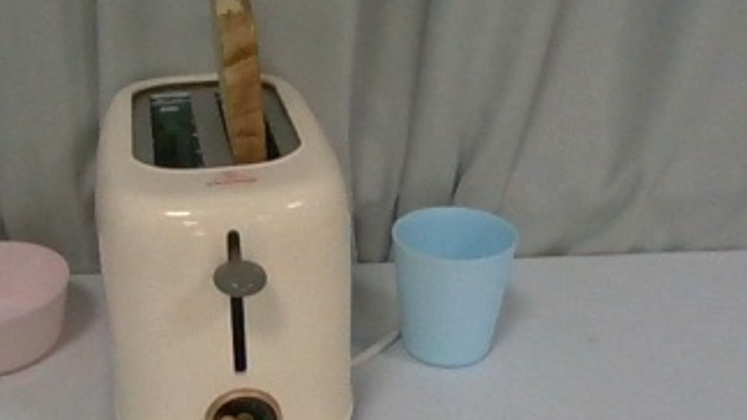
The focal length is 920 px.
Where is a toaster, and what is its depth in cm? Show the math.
Pixel: (224, 259)
Endpoints: (102, 276), (349, 262)
Apparent span = √((349 − 102)² + (276 − 262)²) = 247 px
Actual span ≈ 12.4 cm
Depth = focal length × actual span ÷ apparent span = 920 × 12.4 ÷ 247 = 46.2 cm
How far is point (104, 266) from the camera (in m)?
0.464
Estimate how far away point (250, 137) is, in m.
0.493
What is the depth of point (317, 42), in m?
0.585
